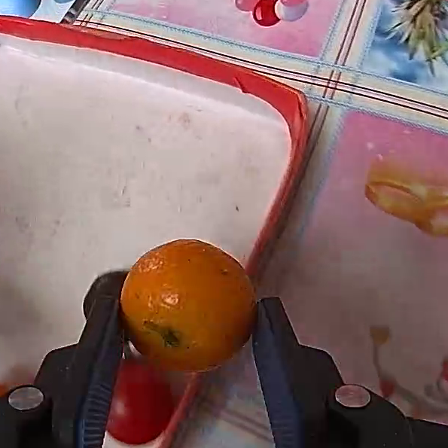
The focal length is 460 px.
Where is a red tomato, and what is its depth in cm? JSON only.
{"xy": [141, 411], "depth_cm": 14.8}
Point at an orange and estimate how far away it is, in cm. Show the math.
Pixel: (187, 306)
Opposite edges: (120, 300), (254, 310)
Span in the image = √((254 - 120)² + (310 - 300)²) = 134 px
Physical span ≈ 3.4 cm
Distance from the camera = focal length · physical span / span in the image = 460 · 3.4 / 134 = 11.7 cm
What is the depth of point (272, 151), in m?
0.20
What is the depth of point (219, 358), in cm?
10.8
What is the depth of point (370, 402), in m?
0.07
